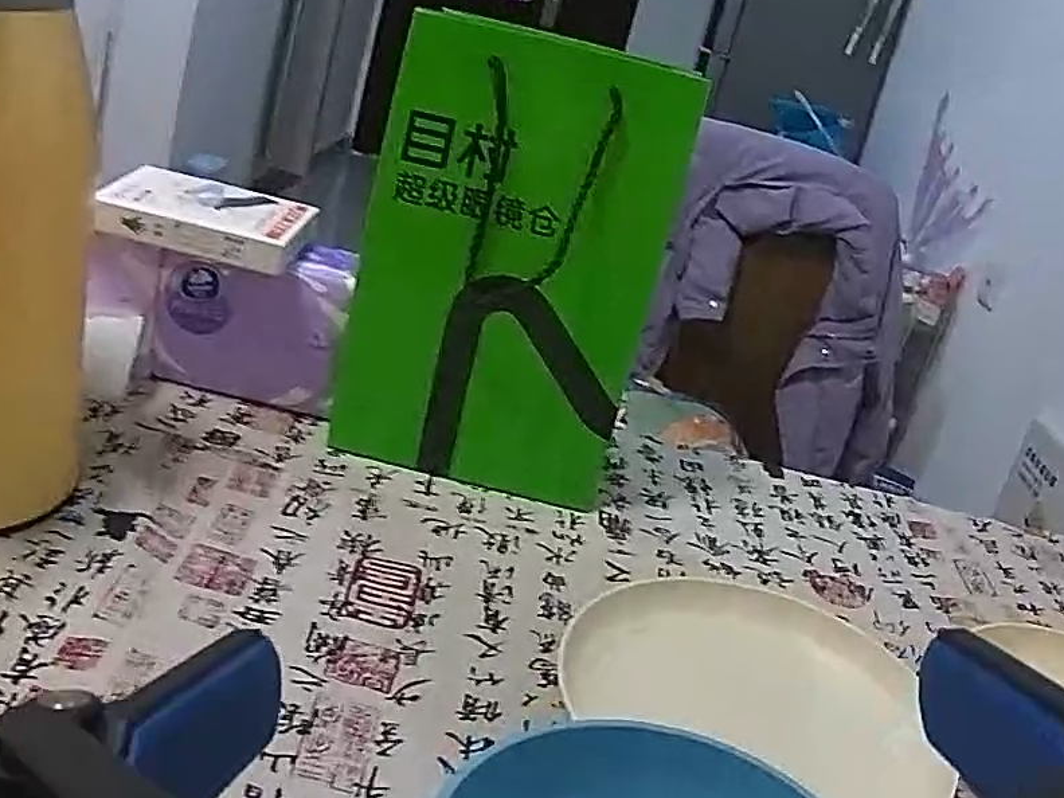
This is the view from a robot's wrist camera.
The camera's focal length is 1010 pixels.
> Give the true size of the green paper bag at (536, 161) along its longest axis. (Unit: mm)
Somewhere around 275 mm.
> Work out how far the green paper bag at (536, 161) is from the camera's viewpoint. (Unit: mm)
The camera is 561 mm from the green paper bag at (536, 161).
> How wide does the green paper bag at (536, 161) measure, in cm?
Best guess: 17.4 cm.
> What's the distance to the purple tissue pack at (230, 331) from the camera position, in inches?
The purple tissue pack at (230, 331) sits about 24.4 in away.
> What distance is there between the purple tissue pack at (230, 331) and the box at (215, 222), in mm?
It's about 74 mm.
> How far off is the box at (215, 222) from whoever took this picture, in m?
The depth is 0.588 m.
